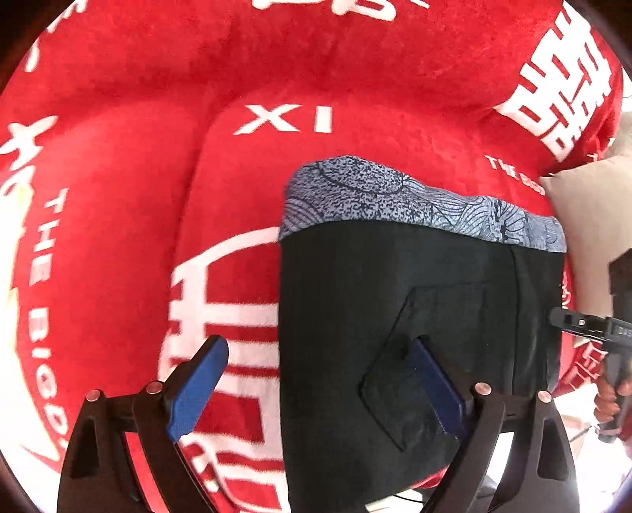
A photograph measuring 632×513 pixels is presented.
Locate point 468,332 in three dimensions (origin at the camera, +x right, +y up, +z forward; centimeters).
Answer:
(9.1, -3.8, 12.2)

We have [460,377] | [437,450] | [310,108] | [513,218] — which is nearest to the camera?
[460,377]

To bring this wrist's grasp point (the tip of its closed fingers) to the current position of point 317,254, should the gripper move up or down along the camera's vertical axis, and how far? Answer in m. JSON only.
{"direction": "up", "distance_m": 0.041}

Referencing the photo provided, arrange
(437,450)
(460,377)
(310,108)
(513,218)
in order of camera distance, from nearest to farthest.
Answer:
(460,377)
(437,450)
(513,218)
(310,108)

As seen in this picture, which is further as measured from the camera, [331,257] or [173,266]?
[173,266]

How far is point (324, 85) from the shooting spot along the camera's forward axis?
0.740ft

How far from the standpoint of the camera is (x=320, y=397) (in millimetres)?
98

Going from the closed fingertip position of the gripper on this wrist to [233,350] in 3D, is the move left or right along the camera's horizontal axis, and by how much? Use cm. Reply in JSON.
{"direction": "left", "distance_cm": 6.1}

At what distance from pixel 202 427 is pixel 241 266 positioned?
139 millimetres

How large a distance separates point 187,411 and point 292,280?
7.4cm

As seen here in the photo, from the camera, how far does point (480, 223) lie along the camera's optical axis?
0.13 metres

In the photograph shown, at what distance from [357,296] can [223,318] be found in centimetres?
11.3

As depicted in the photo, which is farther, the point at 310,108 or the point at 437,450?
the point at 310,108

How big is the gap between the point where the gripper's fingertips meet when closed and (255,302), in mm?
63

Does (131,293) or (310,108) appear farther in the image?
(310,108)

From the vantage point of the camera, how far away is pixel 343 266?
107mm

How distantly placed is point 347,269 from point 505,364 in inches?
5.66

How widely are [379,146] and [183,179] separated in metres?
0.20

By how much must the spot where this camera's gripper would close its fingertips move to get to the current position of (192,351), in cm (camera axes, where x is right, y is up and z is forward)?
(-9.6, -3.0, 3.4)

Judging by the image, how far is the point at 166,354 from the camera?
0.16 metres

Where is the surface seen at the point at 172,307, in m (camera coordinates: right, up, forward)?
(-0.117, -0.031, 0.172)

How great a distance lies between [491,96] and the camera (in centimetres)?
20.8

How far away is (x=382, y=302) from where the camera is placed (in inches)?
4.19

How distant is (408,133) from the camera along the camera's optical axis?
24.6 centimetres

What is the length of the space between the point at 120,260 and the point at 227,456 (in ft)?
0.61

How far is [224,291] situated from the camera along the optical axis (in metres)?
0.18

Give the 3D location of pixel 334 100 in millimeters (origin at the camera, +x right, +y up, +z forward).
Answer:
(20, 198, 237)
